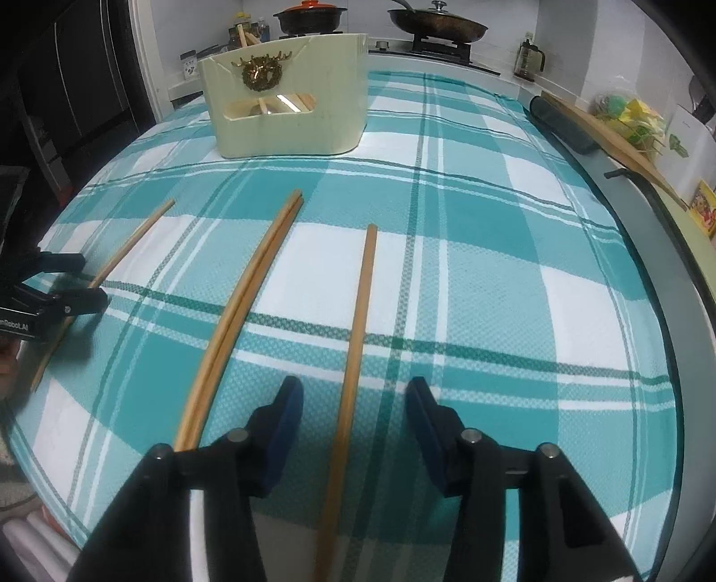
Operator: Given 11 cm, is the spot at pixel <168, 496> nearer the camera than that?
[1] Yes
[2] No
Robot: [1]
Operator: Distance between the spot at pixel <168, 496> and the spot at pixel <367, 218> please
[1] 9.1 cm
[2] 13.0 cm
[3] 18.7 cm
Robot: [3]
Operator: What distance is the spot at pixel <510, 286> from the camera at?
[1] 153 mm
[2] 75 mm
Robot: [1]
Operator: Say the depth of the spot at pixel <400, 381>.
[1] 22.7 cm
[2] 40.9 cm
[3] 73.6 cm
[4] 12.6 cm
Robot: [4]
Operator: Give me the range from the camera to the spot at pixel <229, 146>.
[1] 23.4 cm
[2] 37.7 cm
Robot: [1]
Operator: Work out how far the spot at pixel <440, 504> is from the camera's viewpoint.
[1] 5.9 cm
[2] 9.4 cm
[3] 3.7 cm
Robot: [2]
